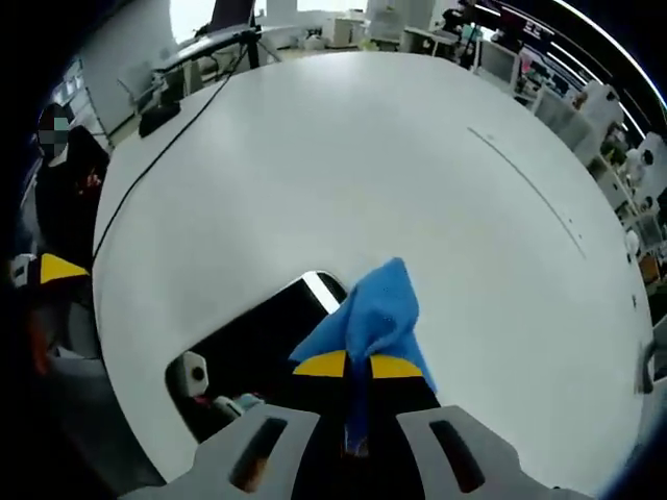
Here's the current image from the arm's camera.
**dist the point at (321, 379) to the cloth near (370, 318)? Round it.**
4 centimeters

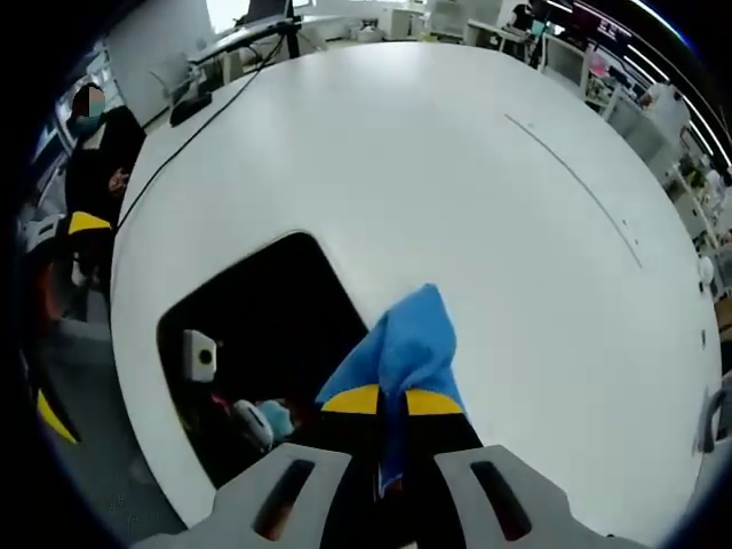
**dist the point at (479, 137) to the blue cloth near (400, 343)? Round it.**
25 centimeters

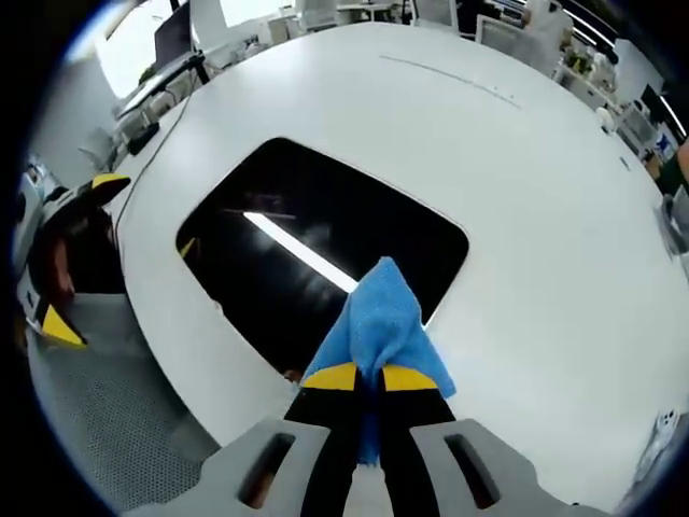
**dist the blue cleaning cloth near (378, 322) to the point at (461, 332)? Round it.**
7 centimeters

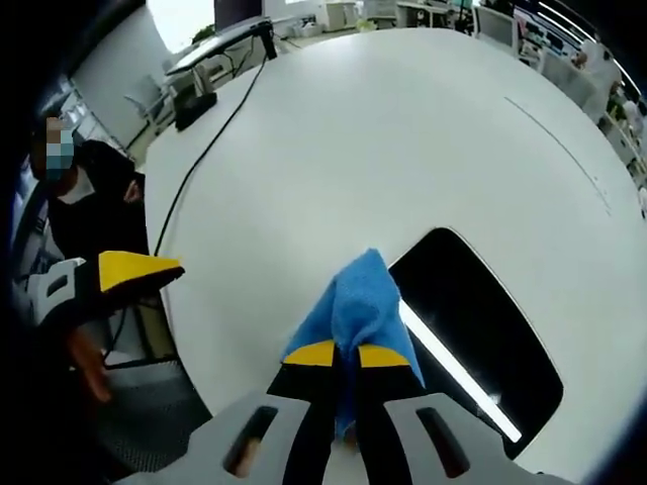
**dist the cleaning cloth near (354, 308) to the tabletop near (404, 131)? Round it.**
19 centimeters

